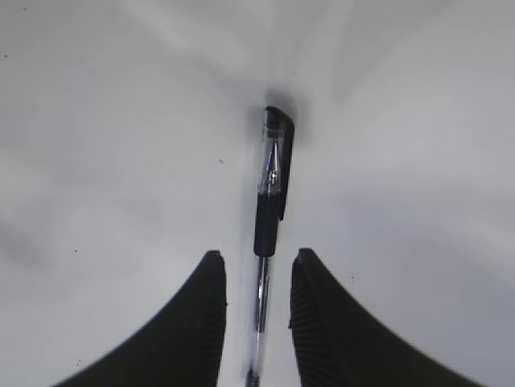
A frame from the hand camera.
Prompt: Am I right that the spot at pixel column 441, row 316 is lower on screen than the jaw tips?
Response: yes

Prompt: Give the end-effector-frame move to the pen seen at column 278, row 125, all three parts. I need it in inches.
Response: right 0.4 inches, up 1.0 inches, forward 2.2 inches

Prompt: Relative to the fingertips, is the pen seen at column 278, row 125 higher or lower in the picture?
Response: higher

